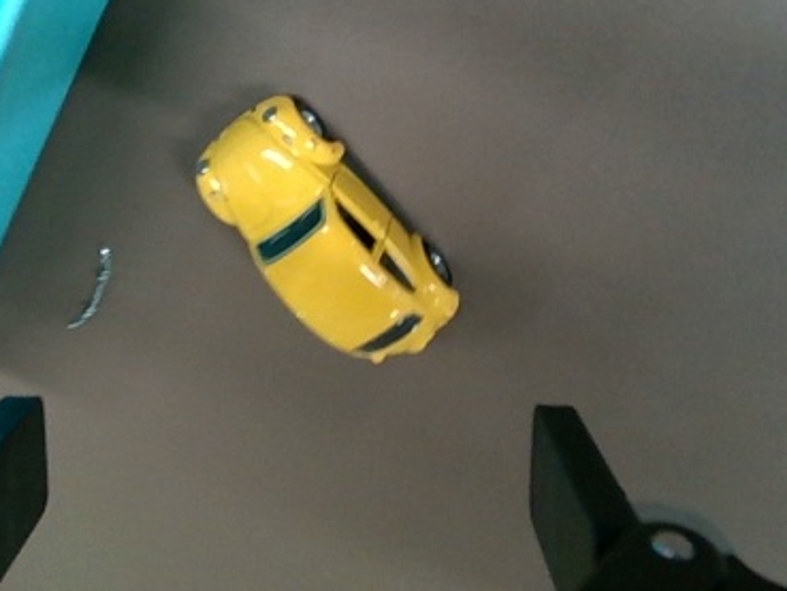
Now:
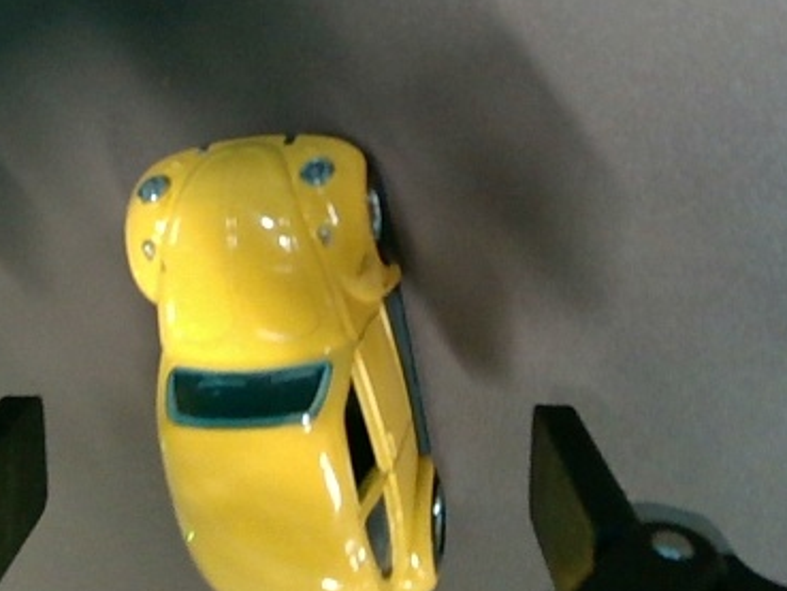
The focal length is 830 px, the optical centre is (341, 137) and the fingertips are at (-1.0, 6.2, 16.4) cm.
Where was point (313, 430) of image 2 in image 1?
[330, 230]
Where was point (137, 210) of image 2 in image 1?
[200, 180]
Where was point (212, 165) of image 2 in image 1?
[222, 141]
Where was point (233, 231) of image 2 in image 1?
[250, 166]
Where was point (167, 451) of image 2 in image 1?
[270, 280]
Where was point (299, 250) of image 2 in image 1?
[282, 155]
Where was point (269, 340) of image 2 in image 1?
[290, 203]
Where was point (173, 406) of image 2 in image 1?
[261, 258]
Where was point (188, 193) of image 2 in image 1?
[218, 159]
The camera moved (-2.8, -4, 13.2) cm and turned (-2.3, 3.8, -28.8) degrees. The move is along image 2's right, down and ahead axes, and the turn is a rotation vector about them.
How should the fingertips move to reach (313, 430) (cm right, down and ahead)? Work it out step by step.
In image 1: (330, 230)
Lens distortion: small
Corrected for the turn = (330, 230) rotated by (2.3, -3.8, 28.8) degrees = (242, 168)
Shift in y = 168 - 430 = -262 px
Pixels from centre = 168 - 137 = 31 px
Depth = (focal length * move down - pixels from centre * move ahead) / shift = (830 * (-4) - 31 * 13.2) / (-262) = (-3320 - 409.2) / (-262) = -3729.2 / (-262) = 14.2 cm
Right of the camera = (x - centre x) * depth / focal length = (313 - 341) * 14.2 / 830 = -0.5 cm
Down from the camera = (y - centre y) * depth / focal length = (430 - 137) * 14.2 / 830 = 5.0 cm
Offset = (right, down, depth) - fingertips = (-0.5, 5.0, 14.2) - (-1.0, 6.2, 16.4) = (0.5, -1.2, -2.2) cm
Between the fingers? maybe
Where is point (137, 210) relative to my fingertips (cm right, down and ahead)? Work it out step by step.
In image 1: (200, 180)
Lens distortion: small
Corrected for the turn = (200, 180) rotated by (2.3, -3.8, 28.8) degrees = (150, 60)
Shift in y = 60 - 210 = -150 px
Pixels from centre = 60 - 137 = -77 px
Depth = (focal length * move down - pixels from centre * move ahead) / shift = (830 * (-4) - (-77) * 13.2) / (-150) = (-3320 - (-1016.4)) / (-150) = -2303.6 / (-150) = 15.4 cm
Right of the camera = (x - centre x) * depth / focal length = (137 - 341) * 15.4 / 830 = -3.8 cm
Down from the camera = (y - centre y) * depth / focal length = (210 - 137) * 15.4 / 830 = 1.4 cm
Offset = (right, down, depth) - fingertips = (-3.8, 1.4, 15.4) - (-1.0, 6.2, 16.4) = (-2.8, -4.8, -1.0) cm
Between the fingers? no
